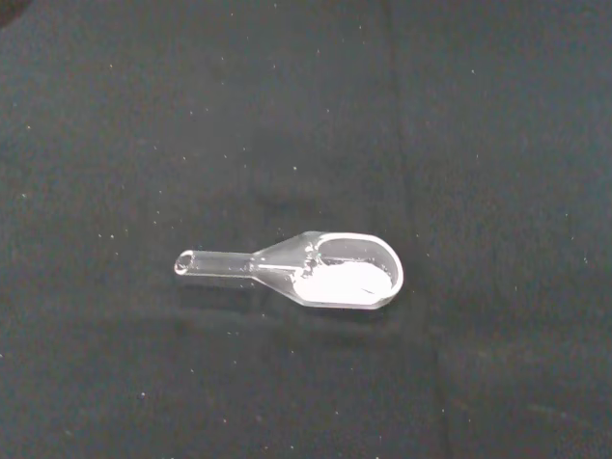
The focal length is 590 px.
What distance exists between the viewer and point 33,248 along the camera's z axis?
281 mm

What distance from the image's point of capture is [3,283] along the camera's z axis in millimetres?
270

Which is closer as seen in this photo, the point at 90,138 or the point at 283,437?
the point at 283,437

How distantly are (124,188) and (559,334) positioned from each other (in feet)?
0.754

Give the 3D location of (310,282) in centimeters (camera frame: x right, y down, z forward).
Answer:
(0.2, 2.4, 27.1)

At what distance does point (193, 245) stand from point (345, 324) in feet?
0.276

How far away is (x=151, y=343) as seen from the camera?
0.861ft

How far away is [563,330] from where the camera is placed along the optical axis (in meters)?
0.290

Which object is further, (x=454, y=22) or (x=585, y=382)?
(x=454, y=22)

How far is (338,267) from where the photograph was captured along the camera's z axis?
277 millimetres

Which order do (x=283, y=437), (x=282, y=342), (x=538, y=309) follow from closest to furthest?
(x=283, y=437) → (x=282, y=342) → (x=538, y=309)

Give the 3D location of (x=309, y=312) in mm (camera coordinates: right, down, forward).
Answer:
(2, 40, 279)

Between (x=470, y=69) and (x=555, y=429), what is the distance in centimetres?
23.3

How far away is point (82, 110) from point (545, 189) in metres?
0.266

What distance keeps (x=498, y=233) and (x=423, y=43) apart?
0.154 m

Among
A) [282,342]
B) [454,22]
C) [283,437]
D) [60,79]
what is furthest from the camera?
[454,22]

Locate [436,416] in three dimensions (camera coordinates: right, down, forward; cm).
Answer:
(5.7, 8.2, 25.9)

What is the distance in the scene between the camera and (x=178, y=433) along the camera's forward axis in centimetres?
24.3

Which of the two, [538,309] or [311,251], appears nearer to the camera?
[311,251]

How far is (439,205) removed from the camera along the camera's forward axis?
325mm

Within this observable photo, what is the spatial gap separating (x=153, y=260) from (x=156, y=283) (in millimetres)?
13

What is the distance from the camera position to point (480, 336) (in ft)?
0.930

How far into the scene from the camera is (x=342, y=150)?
1.111 ft
